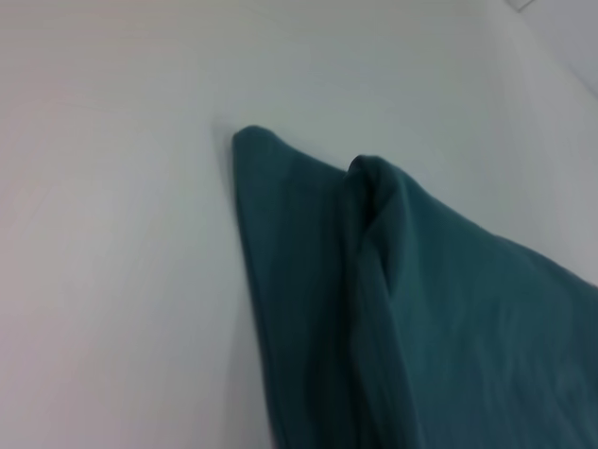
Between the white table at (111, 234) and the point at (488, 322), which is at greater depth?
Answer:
I'd go with the point at (488, 322).
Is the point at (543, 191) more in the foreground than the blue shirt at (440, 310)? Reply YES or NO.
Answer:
NO
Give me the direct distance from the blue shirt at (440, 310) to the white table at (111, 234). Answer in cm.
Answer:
~18.9 centimetres
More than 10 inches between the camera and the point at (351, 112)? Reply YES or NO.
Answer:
YES
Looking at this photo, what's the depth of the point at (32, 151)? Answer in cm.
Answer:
Approximately 19.9 centimetres.
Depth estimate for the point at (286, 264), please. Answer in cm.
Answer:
25.7 centimetres, roughly.
